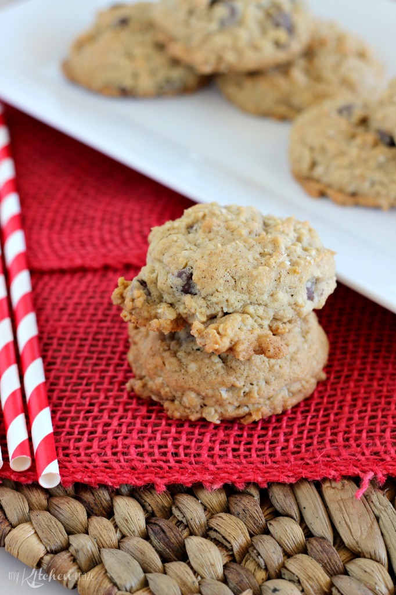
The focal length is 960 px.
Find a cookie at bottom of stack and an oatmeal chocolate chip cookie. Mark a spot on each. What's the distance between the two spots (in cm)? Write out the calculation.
Cookie at bottom of stack: pixel (226, 373), depth ≈ 28.8 cm
Oatmeal chocolate chip cookie: pixel (229, 279), depth ≈ 27.3 cm
Difference across the image ≈ 2.8 cm
Depth difference = 28.8 − 27.3 = 1.5 cm
Total distance = √(difference across the image² + depth difference²) = √(2.8² + 1.5²) = 3.2 cm
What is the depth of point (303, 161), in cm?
36.4
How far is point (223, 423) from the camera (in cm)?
30.0
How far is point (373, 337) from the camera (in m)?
0.330
